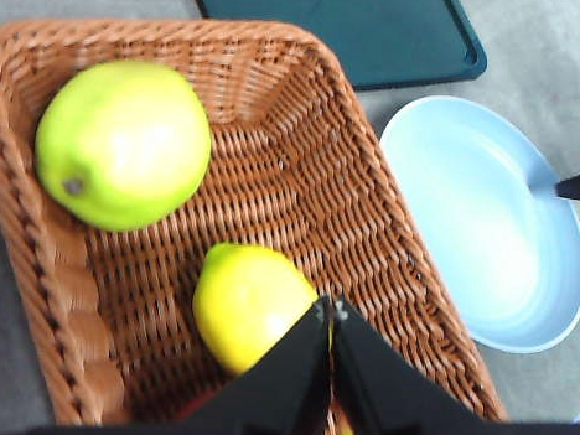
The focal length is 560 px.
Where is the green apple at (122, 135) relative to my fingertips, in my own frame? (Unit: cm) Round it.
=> left 9 / up 2 / forward 11
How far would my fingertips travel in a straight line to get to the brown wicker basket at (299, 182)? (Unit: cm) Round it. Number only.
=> 22
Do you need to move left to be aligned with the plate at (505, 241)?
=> Nope.
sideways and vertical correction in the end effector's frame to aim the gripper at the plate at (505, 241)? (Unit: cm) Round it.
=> right 14 / down 12
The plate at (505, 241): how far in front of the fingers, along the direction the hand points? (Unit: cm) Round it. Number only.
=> 29
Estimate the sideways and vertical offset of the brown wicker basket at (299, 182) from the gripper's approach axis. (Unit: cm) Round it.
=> left 2 / down 4
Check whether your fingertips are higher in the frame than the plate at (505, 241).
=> Nope.
